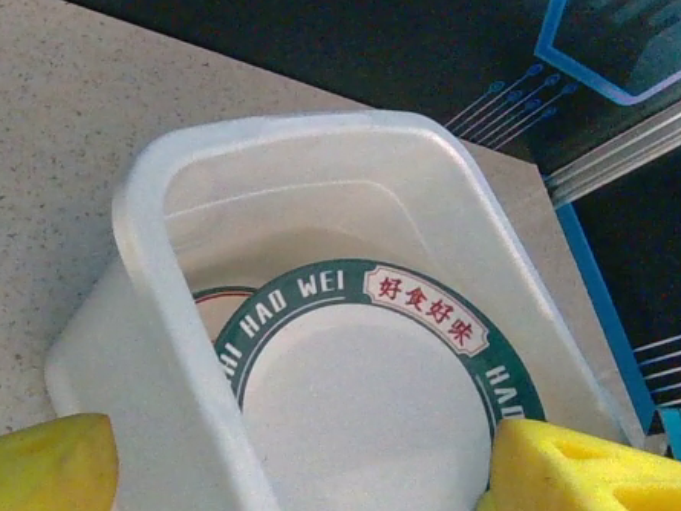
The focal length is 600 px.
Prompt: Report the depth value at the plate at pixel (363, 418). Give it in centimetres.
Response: 31.0

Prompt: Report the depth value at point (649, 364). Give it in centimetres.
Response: 81.4

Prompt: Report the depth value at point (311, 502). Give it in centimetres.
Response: 28.5

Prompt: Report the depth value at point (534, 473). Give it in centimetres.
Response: 8.0

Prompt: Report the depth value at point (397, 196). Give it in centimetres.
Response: 36.5

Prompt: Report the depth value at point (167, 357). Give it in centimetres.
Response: 18.1

